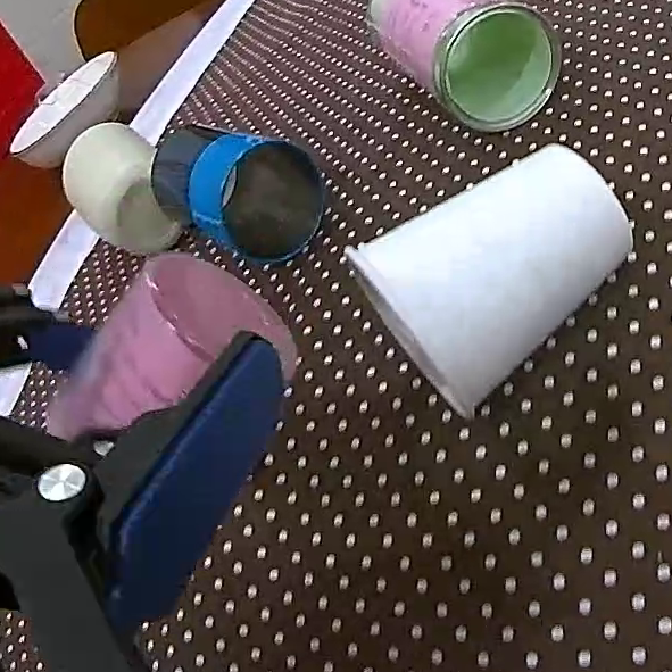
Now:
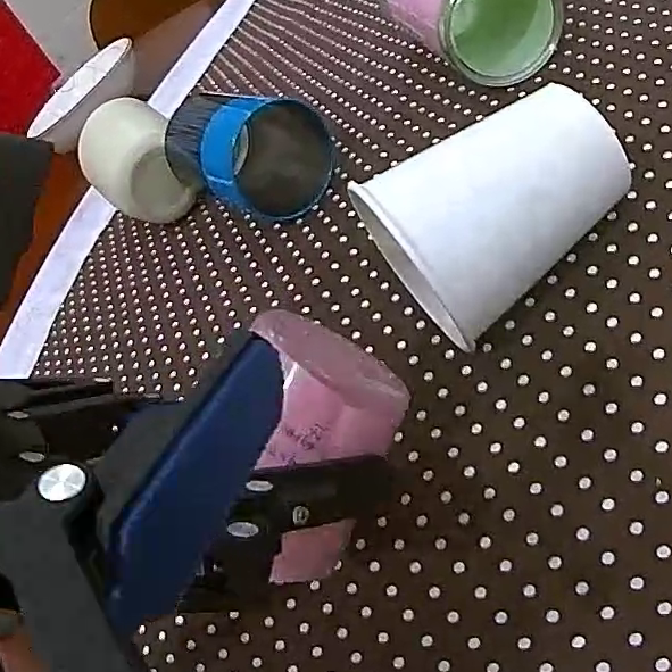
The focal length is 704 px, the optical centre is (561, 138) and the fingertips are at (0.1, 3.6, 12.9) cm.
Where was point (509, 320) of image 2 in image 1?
[508, 385]
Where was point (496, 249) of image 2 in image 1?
[496, 319]
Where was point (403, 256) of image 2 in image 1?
[399, 322]
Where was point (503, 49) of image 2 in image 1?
[498, 91]
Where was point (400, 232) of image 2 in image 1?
[396, 300]
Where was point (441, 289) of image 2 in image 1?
[439, 359]
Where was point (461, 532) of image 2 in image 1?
[462, 598]
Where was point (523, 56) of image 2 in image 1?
[519, 100]
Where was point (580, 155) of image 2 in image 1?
[580, 218]
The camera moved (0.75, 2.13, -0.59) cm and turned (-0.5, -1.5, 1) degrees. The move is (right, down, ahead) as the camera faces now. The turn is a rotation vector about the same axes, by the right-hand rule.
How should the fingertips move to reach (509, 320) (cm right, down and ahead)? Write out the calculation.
Same point in image 1: (508, 385)
Lens distortion: too large to triangulate
Depth ≈ 26.0 cm
Right of the camera ≈ -2.0 cm
Down from the camera ≈ 6.9 cm
From the fingertips = (right, down, depth) - fingertips = (-2.0, 6.9, 26.0) - (0.1, 3.6, 12.9) = (-2.1, 3.3, 13.1) cm
Between the fingers? no
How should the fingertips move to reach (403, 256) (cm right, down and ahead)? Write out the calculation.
Same point in image 1: (399, 322)
Lens distortion: too large to triangulate
Depth ≈ 28.0 cm
Right of the camera ≈ -6.5 cm
Down from the camera ≈ 4.8 cm
From the fingertips = (right, down, depth) - fingertips = (-6.5, 4.8, 28.0) - (0.1, 3.6, 12.9) = (-6.6, 1.2, 15.1) cm
Between the fingers? no
